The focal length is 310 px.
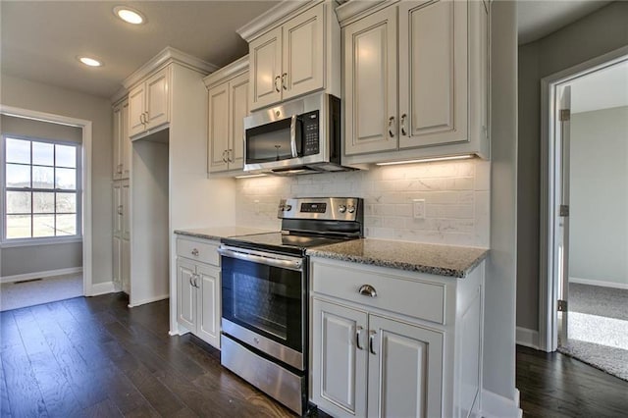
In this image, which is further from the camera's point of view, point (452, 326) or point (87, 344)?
point (87, 344)

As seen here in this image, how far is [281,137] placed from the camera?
6.88ft

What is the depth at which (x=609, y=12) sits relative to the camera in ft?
6.72

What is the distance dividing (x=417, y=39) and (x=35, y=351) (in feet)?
11.2

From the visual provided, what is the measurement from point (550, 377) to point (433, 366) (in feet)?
4.72

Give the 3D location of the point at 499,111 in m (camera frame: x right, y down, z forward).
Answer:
(1.00, -0.52, 1.64)

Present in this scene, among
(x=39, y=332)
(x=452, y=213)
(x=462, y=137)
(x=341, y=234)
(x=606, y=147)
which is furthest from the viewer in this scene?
(x=606, y=147)

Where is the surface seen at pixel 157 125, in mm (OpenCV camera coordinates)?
(-1440, -772, 2824)

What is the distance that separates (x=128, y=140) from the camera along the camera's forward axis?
359 cm

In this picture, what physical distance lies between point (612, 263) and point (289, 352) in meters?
4.75

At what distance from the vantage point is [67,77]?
3260mm

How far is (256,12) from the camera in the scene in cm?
212

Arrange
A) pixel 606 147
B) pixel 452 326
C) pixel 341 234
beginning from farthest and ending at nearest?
pixel 606 147 → pixel 341 234 → pixel 452 326

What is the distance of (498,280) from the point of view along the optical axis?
1659 millimetres

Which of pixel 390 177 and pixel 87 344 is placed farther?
pixel 87 344

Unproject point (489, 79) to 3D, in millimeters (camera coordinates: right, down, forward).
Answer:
(939, -692, 1646)

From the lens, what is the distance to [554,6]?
2.03 meters

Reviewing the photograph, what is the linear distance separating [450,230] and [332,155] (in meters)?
0.82

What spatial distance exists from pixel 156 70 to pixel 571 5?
3275 mm

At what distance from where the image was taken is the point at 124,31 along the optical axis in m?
2.38

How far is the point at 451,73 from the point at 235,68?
5.80 feet

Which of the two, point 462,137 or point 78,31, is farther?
point 78,31

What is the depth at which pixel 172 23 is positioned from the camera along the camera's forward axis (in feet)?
7.39
